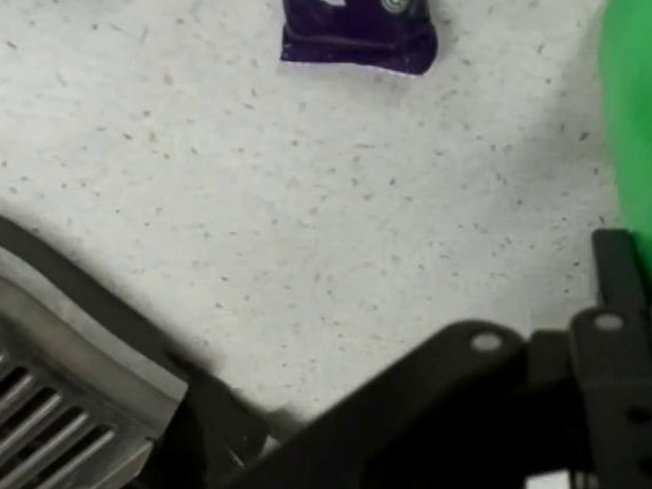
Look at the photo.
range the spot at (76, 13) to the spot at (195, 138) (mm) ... 50
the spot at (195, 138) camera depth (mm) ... 278
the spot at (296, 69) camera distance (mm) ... 256
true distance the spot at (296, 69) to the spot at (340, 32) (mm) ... 35
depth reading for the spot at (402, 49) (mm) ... 221
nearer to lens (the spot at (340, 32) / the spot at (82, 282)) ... spot at (340, 32)
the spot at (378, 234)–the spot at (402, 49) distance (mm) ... 85
